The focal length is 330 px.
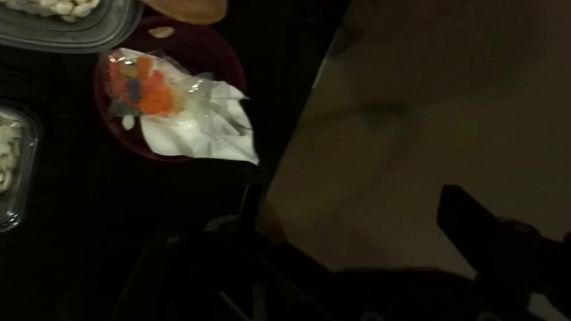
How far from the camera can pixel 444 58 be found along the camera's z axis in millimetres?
384

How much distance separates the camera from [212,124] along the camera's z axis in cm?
40.6

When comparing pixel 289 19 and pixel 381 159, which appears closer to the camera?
pixel 381 159

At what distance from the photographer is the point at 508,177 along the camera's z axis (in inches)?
12.19

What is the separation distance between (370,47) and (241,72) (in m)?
0.193

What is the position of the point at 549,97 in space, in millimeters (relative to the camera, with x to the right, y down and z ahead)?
(235, -58, 294)

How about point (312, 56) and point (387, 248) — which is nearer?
point (387, 248)

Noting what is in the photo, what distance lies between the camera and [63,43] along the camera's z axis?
0.292 m

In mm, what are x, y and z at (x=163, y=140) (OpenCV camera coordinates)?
(-161, -28, 428)

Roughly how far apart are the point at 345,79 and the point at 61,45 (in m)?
0.363

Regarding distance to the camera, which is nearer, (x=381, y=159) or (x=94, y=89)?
(x=94, y=89)

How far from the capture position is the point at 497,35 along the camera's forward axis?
0.342 metres

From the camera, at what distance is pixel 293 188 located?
557 mm

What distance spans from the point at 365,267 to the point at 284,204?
0.623 feet

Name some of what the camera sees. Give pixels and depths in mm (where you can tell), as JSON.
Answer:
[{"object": "round dark red dish", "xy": [225, 62], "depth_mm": 450}, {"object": "squarish clear plastic tub", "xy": [78, 42]}, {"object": "brown wall", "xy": [402, 155], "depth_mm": 406}, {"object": "crumpled white paper", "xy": [205, 140], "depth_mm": 419}]

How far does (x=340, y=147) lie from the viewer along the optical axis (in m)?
0.490

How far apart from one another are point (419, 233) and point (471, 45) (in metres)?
0.216

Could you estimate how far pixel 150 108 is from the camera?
0.389 m
